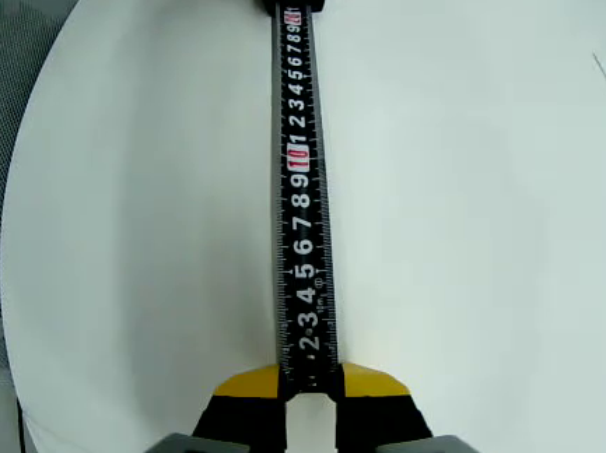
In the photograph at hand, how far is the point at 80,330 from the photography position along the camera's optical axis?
0.426 ft

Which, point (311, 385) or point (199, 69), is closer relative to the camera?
point (311, 385)

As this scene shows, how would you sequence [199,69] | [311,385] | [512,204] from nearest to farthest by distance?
1. [311,385]
2. [512,204]
3. [199,69]

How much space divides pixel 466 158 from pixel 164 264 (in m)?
0.165

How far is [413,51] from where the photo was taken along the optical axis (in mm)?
150

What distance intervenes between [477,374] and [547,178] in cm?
12.3

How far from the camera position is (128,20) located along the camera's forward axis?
0.170 metres

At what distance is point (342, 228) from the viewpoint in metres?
0.134

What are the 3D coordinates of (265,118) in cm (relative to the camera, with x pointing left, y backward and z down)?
(2.0, -14.5, -5.6)

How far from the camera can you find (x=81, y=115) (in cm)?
15.4

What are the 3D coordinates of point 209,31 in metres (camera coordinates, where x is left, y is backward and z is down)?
(0.064, -0.159, -0.130)

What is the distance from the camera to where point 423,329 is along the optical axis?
124 millimetres

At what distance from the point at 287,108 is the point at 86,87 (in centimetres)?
16.6

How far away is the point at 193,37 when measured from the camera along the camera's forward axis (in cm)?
15.9

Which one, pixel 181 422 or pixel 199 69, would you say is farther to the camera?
pixel 199 69

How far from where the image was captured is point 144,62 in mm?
158

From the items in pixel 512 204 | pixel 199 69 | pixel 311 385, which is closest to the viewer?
pixel 311 385

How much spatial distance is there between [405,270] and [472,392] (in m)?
0.078

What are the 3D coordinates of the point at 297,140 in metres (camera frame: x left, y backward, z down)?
(0.003, -0.132, -0.040)

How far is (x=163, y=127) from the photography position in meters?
0.147

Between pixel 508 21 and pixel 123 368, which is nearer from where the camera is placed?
pixel 123 368

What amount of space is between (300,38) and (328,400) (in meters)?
0.191

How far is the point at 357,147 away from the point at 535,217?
0.363ft
